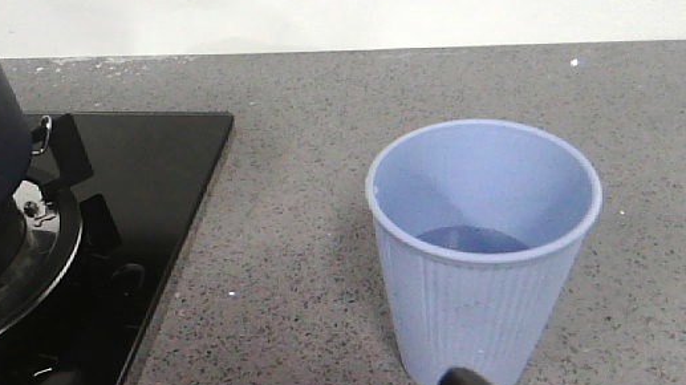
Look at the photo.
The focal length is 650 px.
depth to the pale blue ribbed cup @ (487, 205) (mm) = 289
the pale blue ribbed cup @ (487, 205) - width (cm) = 7
